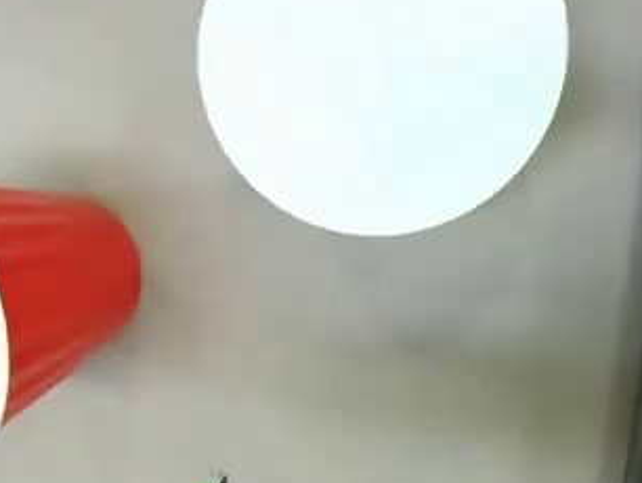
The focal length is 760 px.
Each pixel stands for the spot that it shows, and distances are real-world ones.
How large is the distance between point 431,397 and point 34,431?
0.194m

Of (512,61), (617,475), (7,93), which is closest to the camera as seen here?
(512,61)

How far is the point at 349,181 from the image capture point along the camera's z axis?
0.226m

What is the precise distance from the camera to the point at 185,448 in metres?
0.315

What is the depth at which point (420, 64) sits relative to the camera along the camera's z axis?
0.216 metres

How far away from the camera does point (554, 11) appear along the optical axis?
20.1 cm

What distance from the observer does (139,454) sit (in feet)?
1.061

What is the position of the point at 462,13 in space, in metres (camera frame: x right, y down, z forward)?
(0.039, -0.066, 0.210)

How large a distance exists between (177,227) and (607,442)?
0.185 m

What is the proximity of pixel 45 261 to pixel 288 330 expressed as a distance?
98 millimetres

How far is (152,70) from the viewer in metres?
0.296

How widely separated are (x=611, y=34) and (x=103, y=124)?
20.0 centimetres

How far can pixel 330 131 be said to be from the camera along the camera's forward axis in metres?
0.226

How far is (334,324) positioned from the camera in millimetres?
285

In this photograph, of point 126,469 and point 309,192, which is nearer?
point 309,192

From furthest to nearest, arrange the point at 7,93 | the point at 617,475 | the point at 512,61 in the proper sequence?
the point at 7,93, the point at 617,475, the point at 512,61

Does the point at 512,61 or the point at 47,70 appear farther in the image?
the point at 47,70

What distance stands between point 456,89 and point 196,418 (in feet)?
0.584

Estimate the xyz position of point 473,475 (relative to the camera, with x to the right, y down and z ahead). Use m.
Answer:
(0.057, 0.089, 0.276)

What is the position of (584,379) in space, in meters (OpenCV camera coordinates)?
(0.094, 0.049, 0.258)

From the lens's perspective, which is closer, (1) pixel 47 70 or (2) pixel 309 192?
(2) pixel 309 192

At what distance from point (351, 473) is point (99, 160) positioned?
0.164 meters

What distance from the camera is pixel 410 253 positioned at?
0.273 m
